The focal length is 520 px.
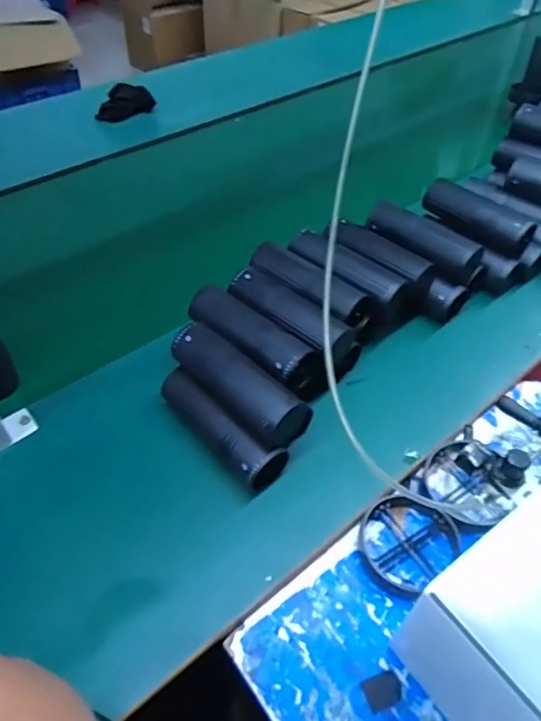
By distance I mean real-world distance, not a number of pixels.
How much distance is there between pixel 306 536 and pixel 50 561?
0.863 ft

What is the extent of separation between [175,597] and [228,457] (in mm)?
143

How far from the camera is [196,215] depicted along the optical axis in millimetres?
1044

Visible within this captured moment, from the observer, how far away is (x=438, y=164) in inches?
89.48

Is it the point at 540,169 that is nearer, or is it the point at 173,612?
the point at 173,612

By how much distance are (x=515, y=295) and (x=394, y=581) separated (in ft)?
1.551

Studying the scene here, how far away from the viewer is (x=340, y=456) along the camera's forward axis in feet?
1.967

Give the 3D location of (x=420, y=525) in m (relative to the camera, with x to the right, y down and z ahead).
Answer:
(0.160, 0.176, 0.572)

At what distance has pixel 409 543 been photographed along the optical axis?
1.836ft

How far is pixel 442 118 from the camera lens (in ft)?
7.159

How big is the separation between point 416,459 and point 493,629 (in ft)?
0.820

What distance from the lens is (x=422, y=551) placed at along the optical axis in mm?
556

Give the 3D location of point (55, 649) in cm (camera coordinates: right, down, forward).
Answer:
(-19.2, 25.7, 47.4)

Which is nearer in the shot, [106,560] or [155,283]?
[106,560]

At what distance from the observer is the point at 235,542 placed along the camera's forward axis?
55.4 cm

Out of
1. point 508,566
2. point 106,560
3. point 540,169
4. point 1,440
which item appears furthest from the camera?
point 540,169

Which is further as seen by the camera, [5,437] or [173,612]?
[5,437]

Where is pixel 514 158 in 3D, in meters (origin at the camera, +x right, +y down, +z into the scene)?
(0.411, -0.341, 0.878)

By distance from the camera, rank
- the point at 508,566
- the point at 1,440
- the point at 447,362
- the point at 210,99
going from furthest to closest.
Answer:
the point at 210,99 > the point at 447,362 > the point at 1,440 > the point at 508,566

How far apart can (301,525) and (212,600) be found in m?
0.121

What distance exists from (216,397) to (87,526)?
0.190m

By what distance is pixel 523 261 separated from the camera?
30.54 inches

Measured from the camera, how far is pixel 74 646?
18.85 inches
